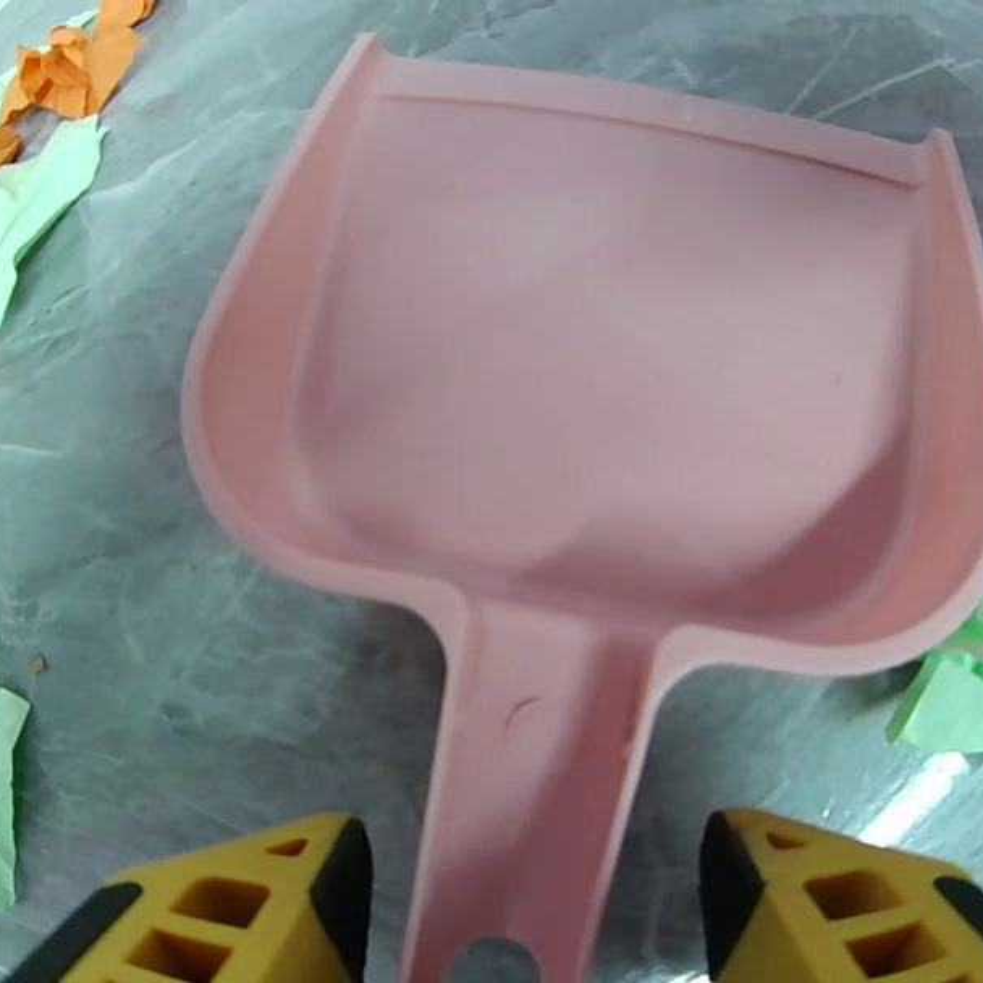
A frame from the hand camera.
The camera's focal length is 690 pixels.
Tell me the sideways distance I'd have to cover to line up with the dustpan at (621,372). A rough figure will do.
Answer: right by 13 mm
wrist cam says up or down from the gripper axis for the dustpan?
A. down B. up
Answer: B
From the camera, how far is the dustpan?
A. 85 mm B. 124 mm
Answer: B
